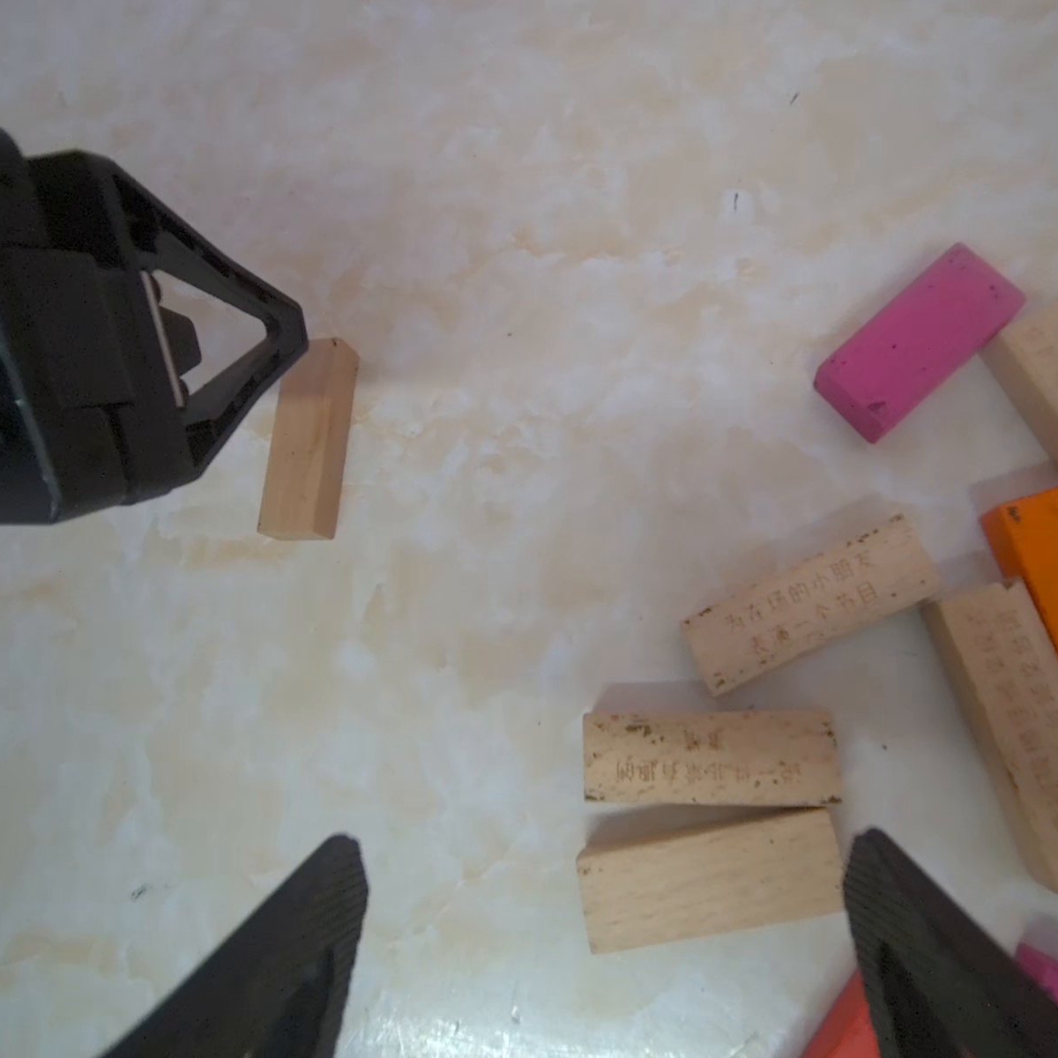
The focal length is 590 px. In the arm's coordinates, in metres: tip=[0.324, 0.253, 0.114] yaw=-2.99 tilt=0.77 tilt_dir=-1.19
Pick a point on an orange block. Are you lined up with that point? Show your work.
Orange block: pixel (1056, 534)
Going straight down, the gripper lands at: (660, 799)
Error right in the image ≈ 0.117 m
Error up in the image ≈ 0.070 m
Image right, in the arm's axes = (cos(yaw), sin(yaw)) = (cos(-2.99), sin(-2.99)) = (-0.989, -0.151)
Image up, in the arm's axes = (-sin(yaw), cos(yaw)) = (0.151, -0.989)
Move = error right · image right + error up · image up = 0.117 · (-0.989, -0.151) + 0.070 · (0.151, -0.989) = (-0.105, -0.087) m
Target = tip + move = (0.324, 0.253) + (-0.105, -0.087) = (0.219, 0.166) m
Distance to move = √((-0.105)² + (-0.087)²) = 0.136 m
Lined up (within 0.02 m)? 0.136 ≥ 0.02, so no
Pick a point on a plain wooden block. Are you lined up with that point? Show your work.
Plain wooden block: pixel (756, 872)
Going straight down, the gripper lands at: (660, 799)
Error right in the image ≈ 0.027 m
Error up in the image ≈ -0.017 m
Image right, in the arm's axes = (cos(yaw), sin(yaw)) = (cos(-2.99), sin(-2.99)) = (-0.989, -0.151)
Image up, in the arm's axes = (-sin(yaw), cos(yaw)) = (0.151, -0.989)
Move = error right · image right + error up · image up = 0.027 · (-0.989, -0.151) + (-0.017) · (0.151, -0.989) = (-0.029, 0.013) m
Target = tip + move = (0.324, 0.253) + (-0.029, 0.013) = (0.295, 0.266) m
Distance to move = √((-0.029)² + 0.013²) = 0.032 m
Lined up (within 0.02 m)? 0.032 ≥ 0.02, so no
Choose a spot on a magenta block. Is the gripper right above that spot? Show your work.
Magenta block: pixel (957, 306)
Going straight down, the gripper lands at: (660, 799)
Error right in the image ≈ 0.100 m
Error up in the image ≈ 0.142 m
Image right, in the arm's axes = (cos(yaw), sin(yaw)) = (cos(-2.99), sin(-2.99)) = (-0.989, -0.151)
Image up, in the arm's axes = (-sin(yaw), cos(yaw)) = (0.151, -0.989)
Move = error right · image right + error up · image up = 0.100 · (-0.989, -0.151) + 0.142 · (0.151, -0.989) = (-0.077, -0.156) m
Target = tip + move = (0.324, 0.253) + (-0.077, -0.156) = (0.247, 0.097) m
Distance to move = √((-0.077)² + (-0.156)²) = 0.174 m
Lined up (within 0.02 m)? 0.174 ≥ 0.02, so no
